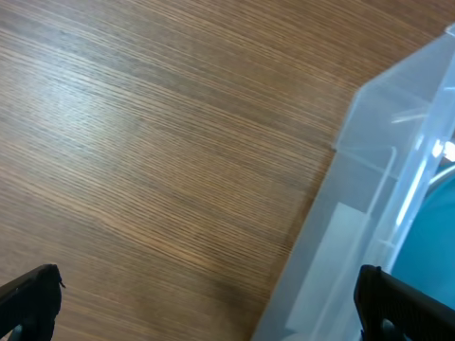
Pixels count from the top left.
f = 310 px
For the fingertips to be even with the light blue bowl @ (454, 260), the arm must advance 0.134 m.
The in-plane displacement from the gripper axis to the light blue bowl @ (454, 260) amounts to 0.213 m right and 0.114 m down.
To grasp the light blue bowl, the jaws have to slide right.
